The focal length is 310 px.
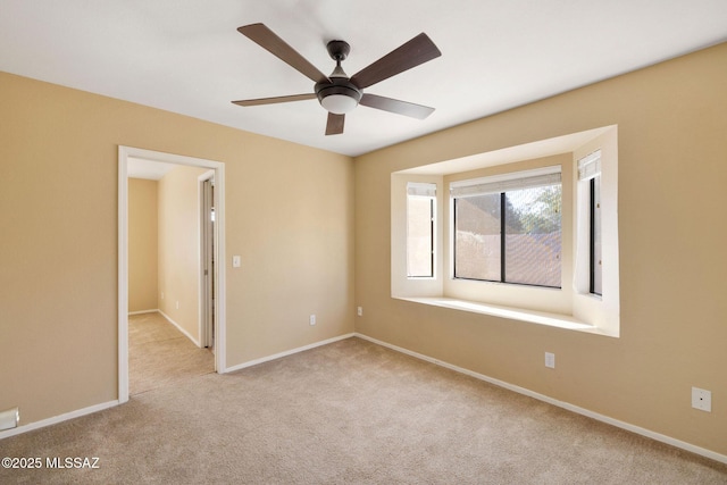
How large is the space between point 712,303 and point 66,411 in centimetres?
462

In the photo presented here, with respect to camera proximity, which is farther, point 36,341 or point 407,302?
point 407,302

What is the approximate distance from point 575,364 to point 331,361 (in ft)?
7.72

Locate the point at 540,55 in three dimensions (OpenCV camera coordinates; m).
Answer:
(1.16, -1.23, 2.05)

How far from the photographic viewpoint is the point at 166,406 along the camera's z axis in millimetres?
2613

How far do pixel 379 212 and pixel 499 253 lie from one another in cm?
157

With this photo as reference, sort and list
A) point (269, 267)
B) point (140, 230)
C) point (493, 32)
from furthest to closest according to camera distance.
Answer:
point (140, 230) → point (269, 267) → point (493, 32)

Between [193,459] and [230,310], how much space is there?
1.56 meters

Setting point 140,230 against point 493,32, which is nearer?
point 493,32

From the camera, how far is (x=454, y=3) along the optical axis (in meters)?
1.61

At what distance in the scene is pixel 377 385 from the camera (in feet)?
9.80

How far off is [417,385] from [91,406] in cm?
275

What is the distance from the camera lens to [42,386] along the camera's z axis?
234 cm

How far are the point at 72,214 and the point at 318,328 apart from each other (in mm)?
2743

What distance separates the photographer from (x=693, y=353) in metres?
2.04

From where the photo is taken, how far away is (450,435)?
221cm

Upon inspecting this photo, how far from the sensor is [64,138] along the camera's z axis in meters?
2.44

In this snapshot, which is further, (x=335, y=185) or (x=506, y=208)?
(x=335, y=185)

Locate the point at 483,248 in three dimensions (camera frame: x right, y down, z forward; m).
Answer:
(1.48, 0.07, 3.87)

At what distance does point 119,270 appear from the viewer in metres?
2.67

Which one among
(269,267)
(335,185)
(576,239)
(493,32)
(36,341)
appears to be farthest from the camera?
(335,185)

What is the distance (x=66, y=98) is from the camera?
8.04 ft

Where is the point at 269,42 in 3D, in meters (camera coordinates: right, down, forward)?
(-0.44, -0.94, 1.46)
